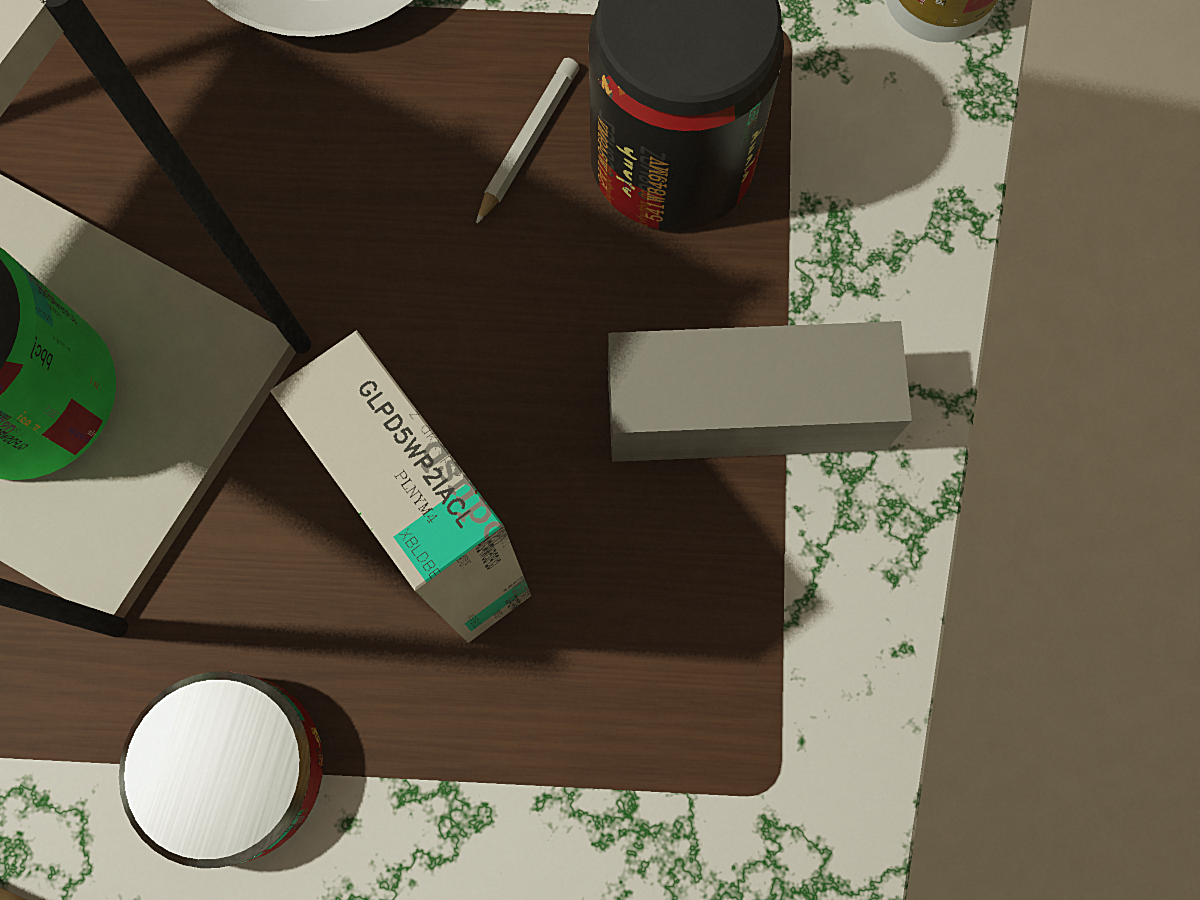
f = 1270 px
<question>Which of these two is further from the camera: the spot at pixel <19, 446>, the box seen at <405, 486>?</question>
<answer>the spot at pixel <19, 446></answer>
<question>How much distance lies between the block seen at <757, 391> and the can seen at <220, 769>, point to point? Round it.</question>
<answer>29 cm</answer>
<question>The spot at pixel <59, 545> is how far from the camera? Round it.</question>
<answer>61 cm</answer>
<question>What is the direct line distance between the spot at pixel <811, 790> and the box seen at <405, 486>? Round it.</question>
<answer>27 cm</answer>
